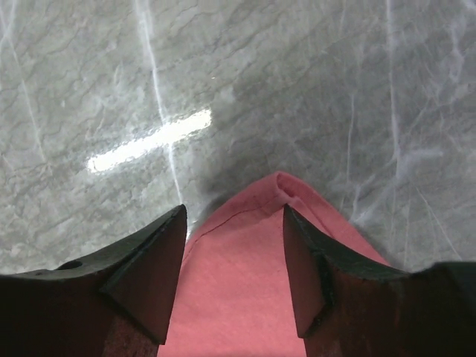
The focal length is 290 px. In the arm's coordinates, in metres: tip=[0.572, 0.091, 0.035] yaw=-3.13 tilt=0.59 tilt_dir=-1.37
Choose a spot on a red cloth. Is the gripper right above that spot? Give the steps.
Red cloth: at (232, 312)
Where the gripper would land: (237, 202)
Error right in the image ≈ -0.005 m
Error up in the image ≈ -0.079 m
Image right, in the arm's axes = (cos(yaw), sin(yaw)) = (cos(-3.13), sin(-3.13)) = (-1.000, -0.012)
Image up, in the arm's axes = (-sin(yaw), cos(yaw)) = (0.012, -1.000)
Move = error right × image right + error up × image up = -0.005 × (-1.000, -0.012) + (-0.079) × (0.012, -1.000) = (0.004, 0.079) m
Goal = tip + move = (0.572, 0.091) + (0.004, 0.079) = (0.576, 0.170) m
Distance to move = √(0.004² + 0.079²) = 0.079 m
Lined up (within 0.02 m)? 0.079 ≥ 0.02, so no
